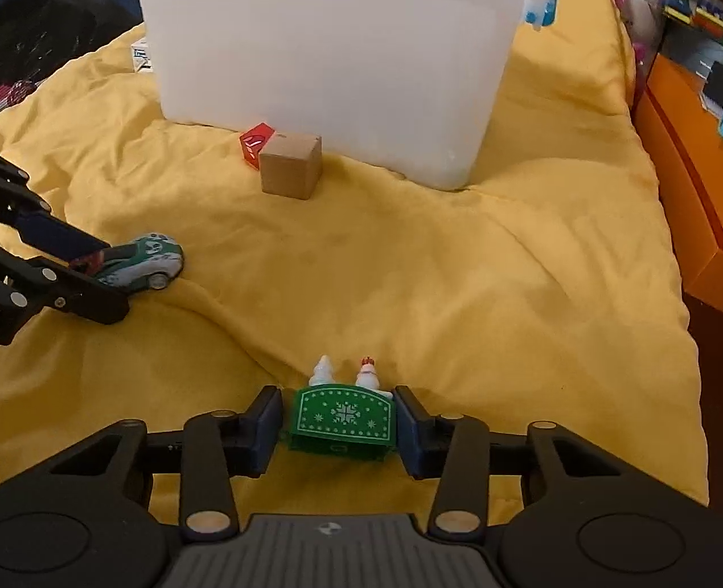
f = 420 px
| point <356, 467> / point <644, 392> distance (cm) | 13.6 |
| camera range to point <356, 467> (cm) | 14.6 |
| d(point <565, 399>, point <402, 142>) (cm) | 16.9 |
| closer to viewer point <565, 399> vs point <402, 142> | point <565, 399> |
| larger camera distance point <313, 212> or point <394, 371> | point <313, 212> |
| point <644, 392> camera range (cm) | 16.1 |
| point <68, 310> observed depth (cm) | 15.1 |
